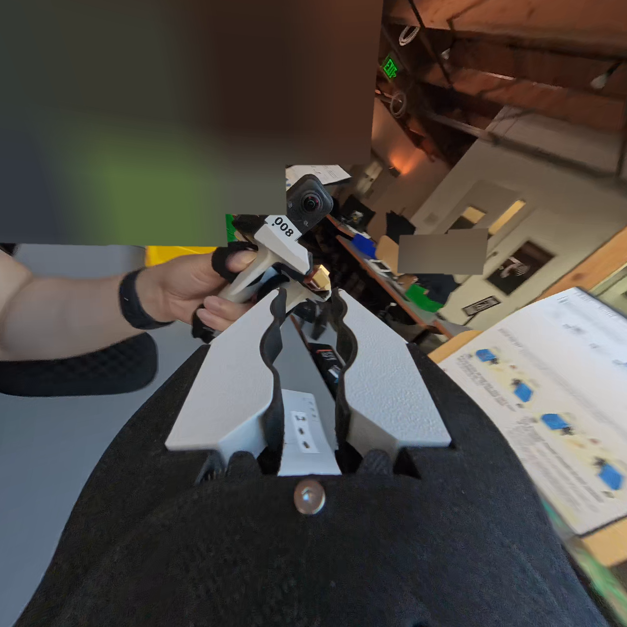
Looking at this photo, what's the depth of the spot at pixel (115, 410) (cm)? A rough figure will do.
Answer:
37
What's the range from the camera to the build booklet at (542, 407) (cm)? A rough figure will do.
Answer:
42
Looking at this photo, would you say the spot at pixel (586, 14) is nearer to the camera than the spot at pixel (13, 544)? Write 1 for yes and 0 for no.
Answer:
0
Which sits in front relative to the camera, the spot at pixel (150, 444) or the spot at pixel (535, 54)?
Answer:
spot at pixel (150, 444)
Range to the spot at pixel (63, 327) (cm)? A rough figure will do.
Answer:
28
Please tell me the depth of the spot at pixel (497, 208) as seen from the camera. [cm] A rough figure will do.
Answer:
422
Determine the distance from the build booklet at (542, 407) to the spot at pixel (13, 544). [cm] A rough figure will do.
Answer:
67
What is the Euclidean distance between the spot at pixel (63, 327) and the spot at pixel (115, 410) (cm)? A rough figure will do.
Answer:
15
